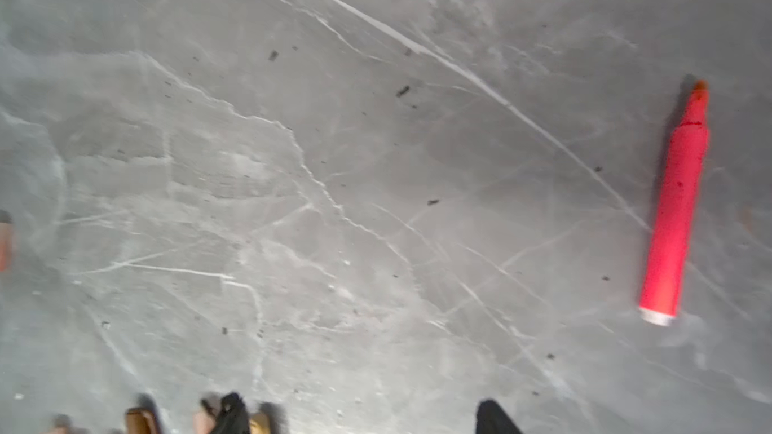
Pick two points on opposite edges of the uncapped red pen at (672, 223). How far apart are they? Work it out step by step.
Actual size ≈ 12.6 cm
Edge pixels: (654, 324), (698, 80)
Size in the image = √((698 - 654)² + (324 - 80)²) = 248 px
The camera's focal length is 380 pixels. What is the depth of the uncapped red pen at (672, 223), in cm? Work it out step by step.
Depth = focal length · actual size / size in the image = 380 · 12.6 / 248 = 19.3 cm
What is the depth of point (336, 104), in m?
0.254
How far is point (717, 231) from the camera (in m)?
0.198
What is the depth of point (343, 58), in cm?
25.6
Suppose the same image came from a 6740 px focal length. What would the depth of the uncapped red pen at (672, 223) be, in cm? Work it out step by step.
Depth = focal length · actual size / size in the image = 6740 · 12.6 / 248 = 342.4 cm
